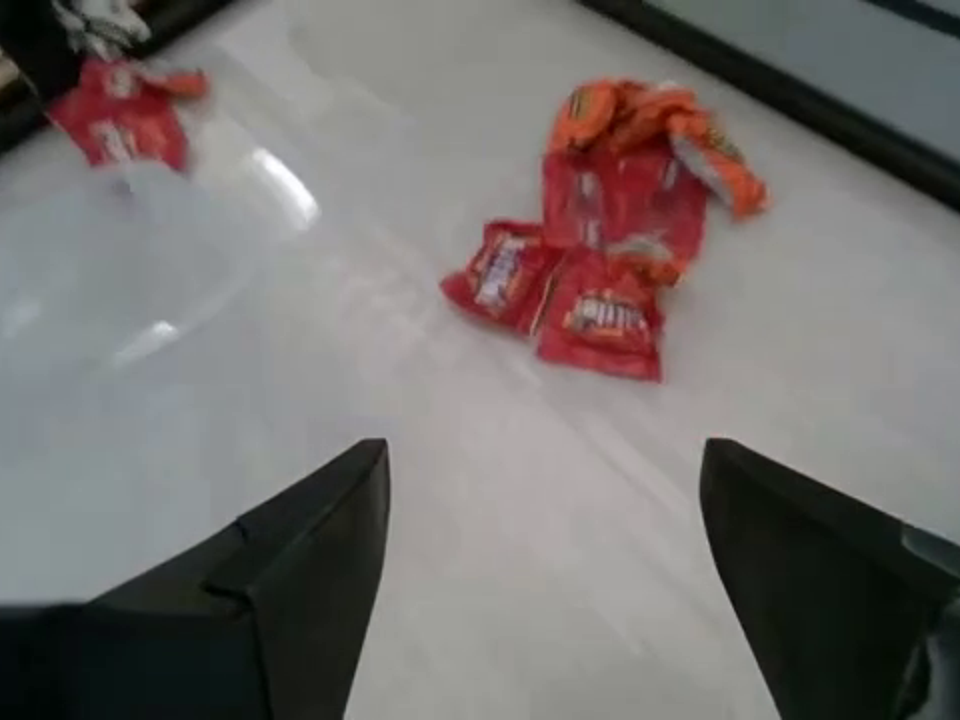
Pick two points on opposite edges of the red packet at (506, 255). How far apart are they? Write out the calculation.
Physical span ~ 6.3 cm
Opposite edges: (483, 316), (519, 223)
Span in pixels = sqrt((519 - 483)**2 + (316 - 223)**2) = 100 px
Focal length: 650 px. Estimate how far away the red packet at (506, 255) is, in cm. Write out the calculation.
Depth = focal length * physical span / span in pixels = 650 * 6.3 / 100 = 41.0 cm
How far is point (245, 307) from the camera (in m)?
0.461
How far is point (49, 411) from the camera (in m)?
0.452
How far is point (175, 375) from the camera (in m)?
0.446
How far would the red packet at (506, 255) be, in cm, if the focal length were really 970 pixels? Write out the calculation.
Depth = focal length * physical span / span in pixels = 970 * 6.3 / 100 = 61.1 cm
